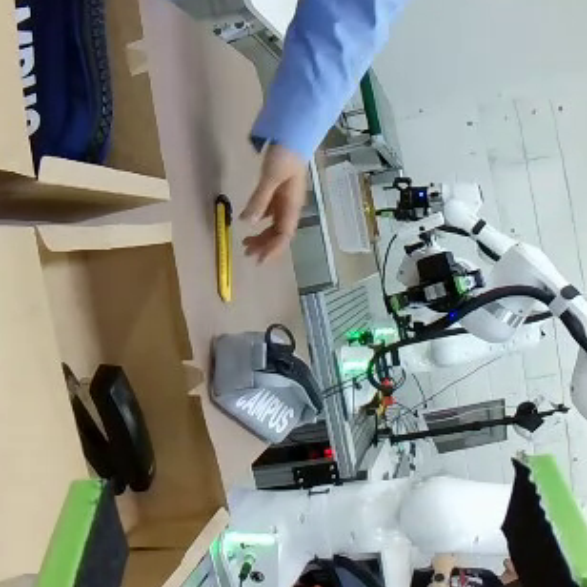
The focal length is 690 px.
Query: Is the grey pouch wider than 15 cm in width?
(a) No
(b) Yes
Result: (a) No
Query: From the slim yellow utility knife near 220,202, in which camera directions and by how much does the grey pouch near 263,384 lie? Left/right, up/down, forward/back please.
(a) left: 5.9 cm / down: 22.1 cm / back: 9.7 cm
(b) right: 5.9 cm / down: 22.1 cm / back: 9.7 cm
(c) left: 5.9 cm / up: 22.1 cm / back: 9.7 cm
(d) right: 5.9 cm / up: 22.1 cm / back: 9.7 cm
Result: (b) right: 5.9 cm / down: 22.1 cm / back: 9.7 cm
